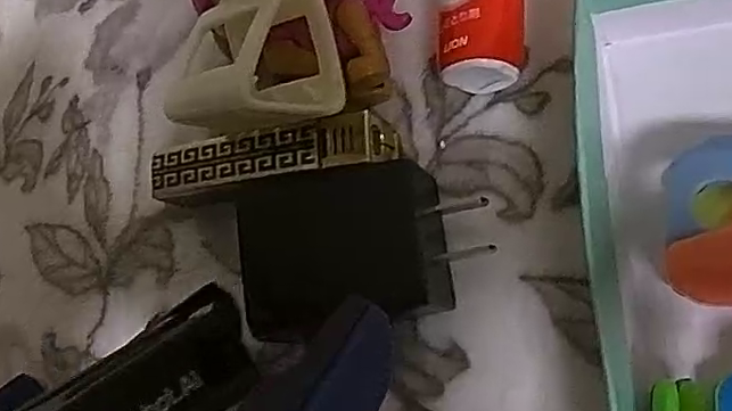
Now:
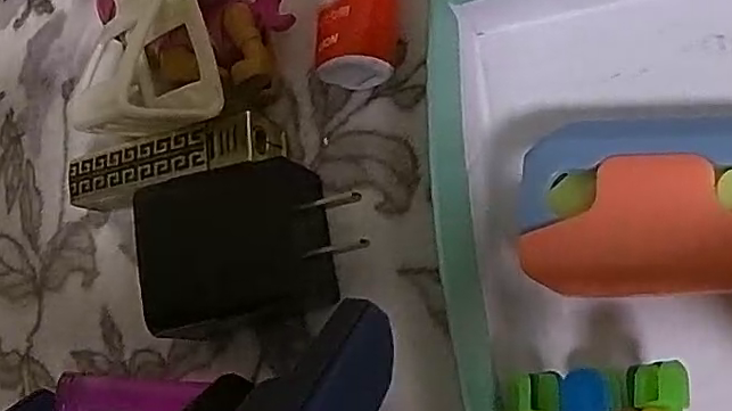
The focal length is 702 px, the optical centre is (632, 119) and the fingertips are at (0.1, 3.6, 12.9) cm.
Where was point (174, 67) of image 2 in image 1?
[281, 61]
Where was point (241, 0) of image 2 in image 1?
out of view
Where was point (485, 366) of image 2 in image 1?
[626, 373]
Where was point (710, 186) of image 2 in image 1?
out of view
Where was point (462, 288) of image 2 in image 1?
[607, 296]
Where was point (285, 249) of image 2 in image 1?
[412, 253]
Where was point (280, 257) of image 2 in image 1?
[406, 261]
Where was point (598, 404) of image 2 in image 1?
out of view
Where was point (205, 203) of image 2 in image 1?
[321, 202]
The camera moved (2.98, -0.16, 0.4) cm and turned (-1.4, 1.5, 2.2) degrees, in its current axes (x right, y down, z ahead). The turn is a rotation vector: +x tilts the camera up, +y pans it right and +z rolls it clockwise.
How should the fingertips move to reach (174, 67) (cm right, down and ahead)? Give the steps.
Match in image 1: (281, 61)
Lens distortion: too large to triangulate
Depth by eye: about 16.5 cm
Right of the camera: about -12.8 cm
Down from the camera: about -1.5 cm
From the fingertips = (right, down, depth) - fingertips = (-12.8, -1.5, 16.5) - (0.1, 3.6, 12.9) = (-12.9, -5.1, 3.6) cm
Between the fingers? no
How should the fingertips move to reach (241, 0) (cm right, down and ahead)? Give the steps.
Match in image 1: out of view, so can't triangulate
Depth by eye: about 18.4 cm
Right of the camera: about -11.7 cm
Down from the camera: about -3.6 cm
From the fingertips = (right, down, depth) - fingertips = (-11.7, -3.6, 18.4) - (0.1, 3.6, 12.9) = (-11.8, -7.2, 5.5) cm
Between the fingers? no
